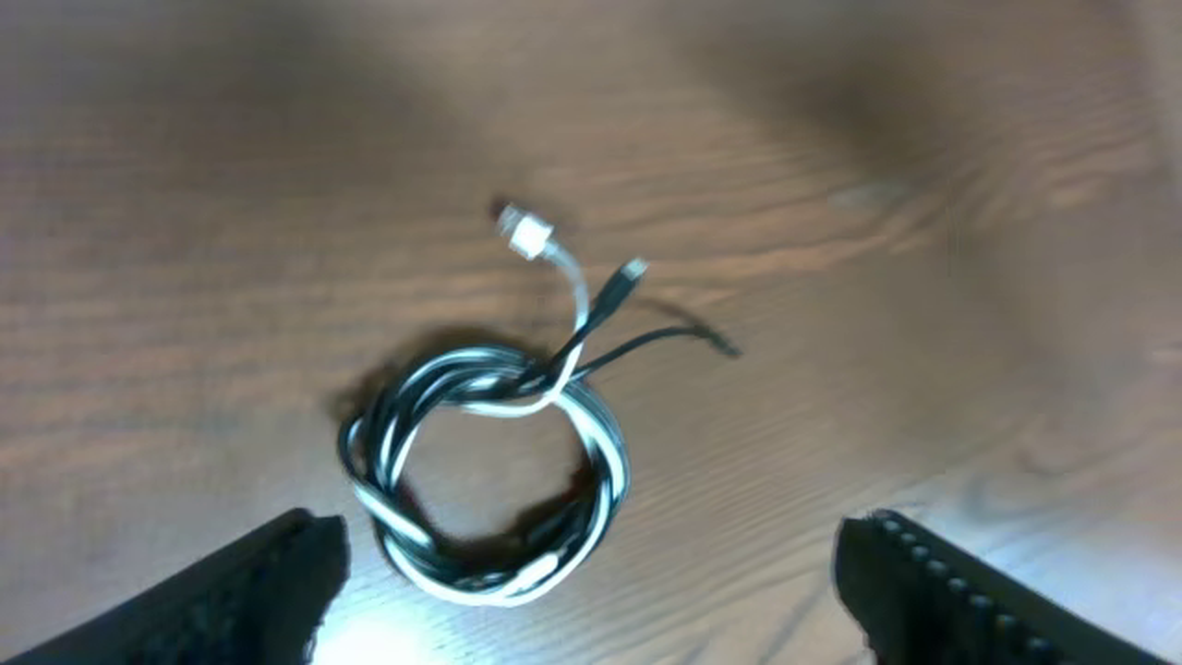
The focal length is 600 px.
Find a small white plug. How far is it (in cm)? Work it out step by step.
Location: (527, 229)
Opposite edges: (500, 216), (546, 247)
Span in the image = √((546 - 500)² + (247 - 216)²) = 55 px
True span ≈ 2.8 cm
Depth = focal length · true span / span in the image = 600 · 2.8 / 55 = 30.5 cm
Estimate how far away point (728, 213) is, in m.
0.370
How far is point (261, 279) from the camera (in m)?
0.253
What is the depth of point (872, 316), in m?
0.417
